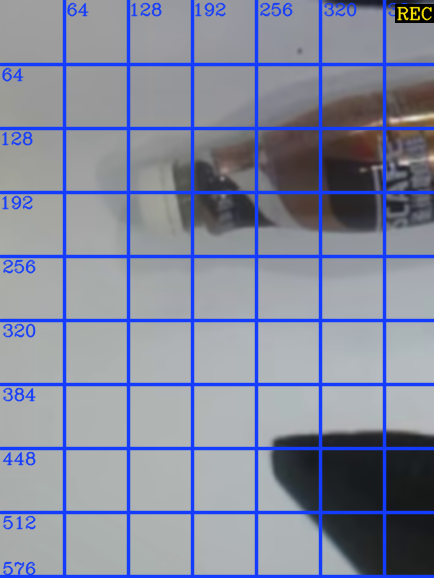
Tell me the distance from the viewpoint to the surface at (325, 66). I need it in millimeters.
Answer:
425
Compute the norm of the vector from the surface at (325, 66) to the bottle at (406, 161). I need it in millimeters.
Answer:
80
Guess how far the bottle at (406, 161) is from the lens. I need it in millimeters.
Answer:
369
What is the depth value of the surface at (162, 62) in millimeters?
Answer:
425
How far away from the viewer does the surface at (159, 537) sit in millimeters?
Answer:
431
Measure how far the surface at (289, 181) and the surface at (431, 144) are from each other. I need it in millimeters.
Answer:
55
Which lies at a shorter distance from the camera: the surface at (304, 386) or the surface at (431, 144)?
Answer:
surface at (431, 144)
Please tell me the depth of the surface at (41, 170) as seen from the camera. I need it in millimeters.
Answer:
427
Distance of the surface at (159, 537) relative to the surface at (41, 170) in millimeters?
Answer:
179
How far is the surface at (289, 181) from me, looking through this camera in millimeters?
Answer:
380
